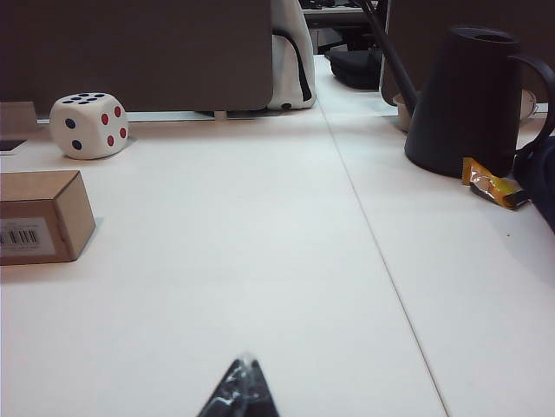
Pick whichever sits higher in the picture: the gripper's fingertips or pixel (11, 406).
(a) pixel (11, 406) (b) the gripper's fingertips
b
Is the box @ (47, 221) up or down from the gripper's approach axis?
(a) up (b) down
b
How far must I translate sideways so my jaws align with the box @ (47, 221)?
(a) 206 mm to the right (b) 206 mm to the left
b
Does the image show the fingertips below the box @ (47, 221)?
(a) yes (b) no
a
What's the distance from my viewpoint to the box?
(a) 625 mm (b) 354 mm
b
